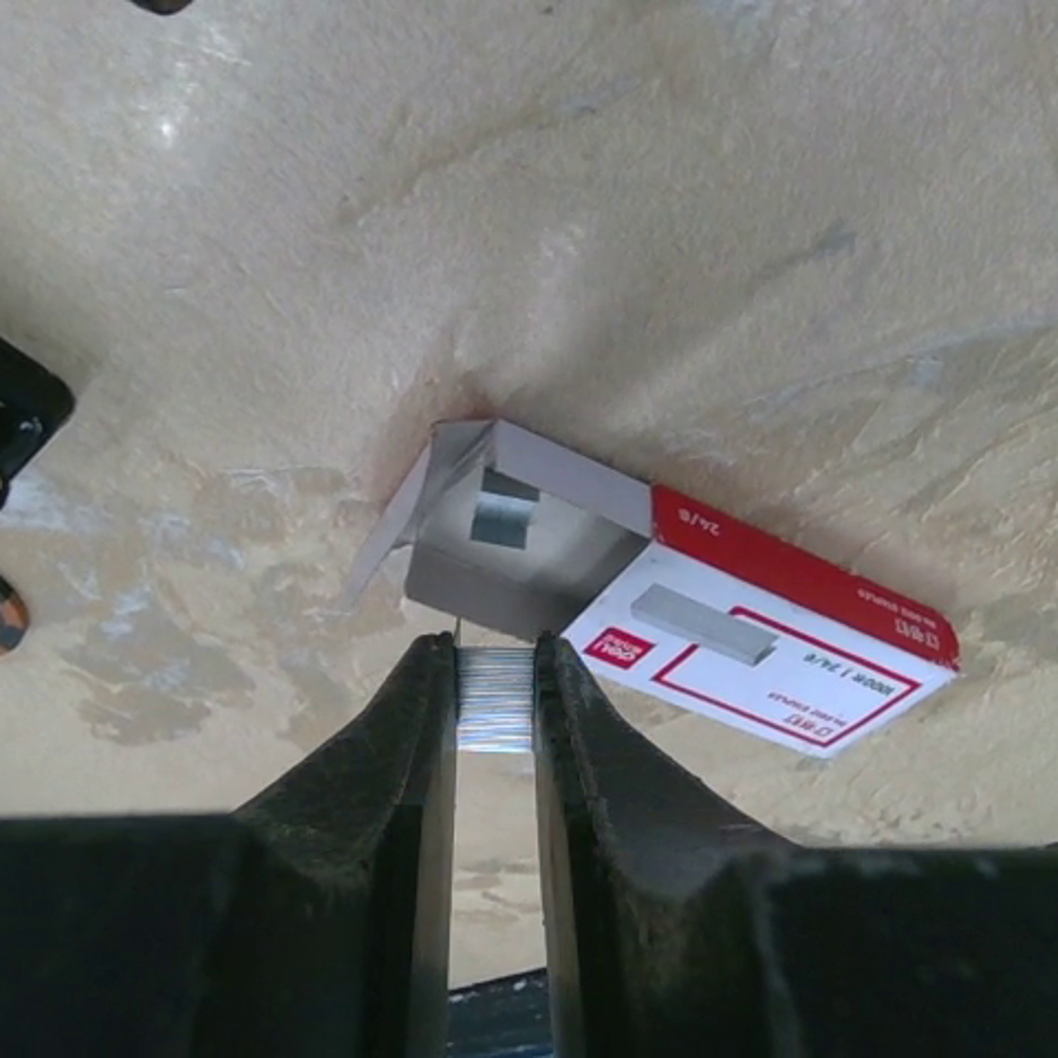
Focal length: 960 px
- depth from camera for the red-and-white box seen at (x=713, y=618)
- 167 mm
